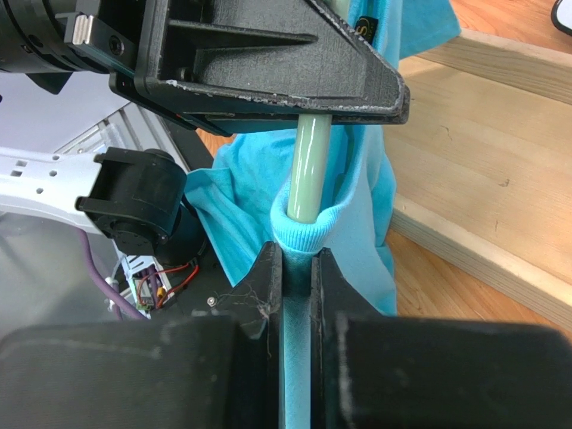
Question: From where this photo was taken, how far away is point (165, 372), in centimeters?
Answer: 3.2cm

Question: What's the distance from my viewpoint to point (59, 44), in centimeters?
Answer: 16.0cm

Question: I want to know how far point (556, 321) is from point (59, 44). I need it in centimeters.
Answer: 38.6cm

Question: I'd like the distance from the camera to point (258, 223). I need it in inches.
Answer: 17.0in

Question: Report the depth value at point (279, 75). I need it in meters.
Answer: 0.127m

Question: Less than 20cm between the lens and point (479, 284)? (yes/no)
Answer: no

